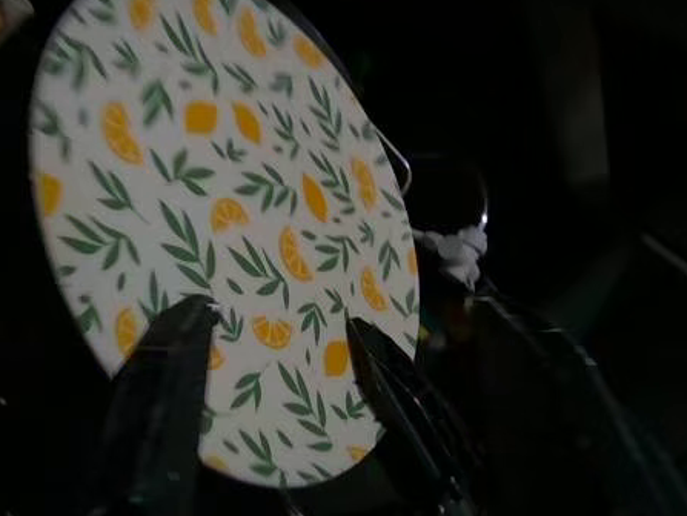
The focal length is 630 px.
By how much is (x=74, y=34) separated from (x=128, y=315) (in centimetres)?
9.0

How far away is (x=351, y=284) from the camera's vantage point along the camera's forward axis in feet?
0.927

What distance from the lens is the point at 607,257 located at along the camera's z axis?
93.1 cm

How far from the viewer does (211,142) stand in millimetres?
235

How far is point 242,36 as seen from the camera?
0.877 ft

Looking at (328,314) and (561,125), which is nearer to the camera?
(328,314)

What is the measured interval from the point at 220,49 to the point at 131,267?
11.6cm

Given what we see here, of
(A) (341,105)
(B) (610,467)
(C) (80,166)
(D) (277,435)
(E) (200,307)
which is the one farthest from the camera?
(A) (341,105)

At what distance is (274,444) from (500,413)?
0.425ft

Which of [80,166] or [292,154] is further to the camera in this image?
[292,154]

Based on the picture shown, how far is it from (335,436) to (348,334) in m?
0.047

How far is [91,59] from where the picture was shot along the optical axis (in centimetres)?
19.2

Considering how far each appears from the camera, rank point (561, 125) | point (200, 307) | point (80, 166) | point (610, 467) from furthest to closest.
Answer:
point (561, 125)
point (80, 166)
point (200, 307)
point (610, 467)

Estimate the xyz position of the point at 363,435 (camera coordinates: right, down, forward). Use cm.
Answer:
(0.7, 6.9, 24.7)

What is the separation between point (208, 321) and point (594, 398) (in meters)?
0.057

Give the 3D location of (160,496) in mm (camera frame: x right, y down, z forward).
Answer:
(-21, 27, 71)

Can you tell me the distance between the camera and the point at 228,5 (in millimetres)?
262

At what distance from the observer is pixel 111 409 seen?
0.257ft

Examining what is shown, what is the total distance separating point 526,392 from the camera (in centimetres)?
8.9

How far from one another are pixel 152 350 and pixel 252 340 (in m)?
0.134

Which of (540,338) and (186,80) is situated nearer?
(540,338)

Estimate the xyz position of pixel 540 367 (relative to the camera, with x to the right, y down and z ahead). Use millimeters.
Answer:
(26, 15, 87)

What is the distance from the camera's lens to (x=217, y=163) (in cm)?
23.4
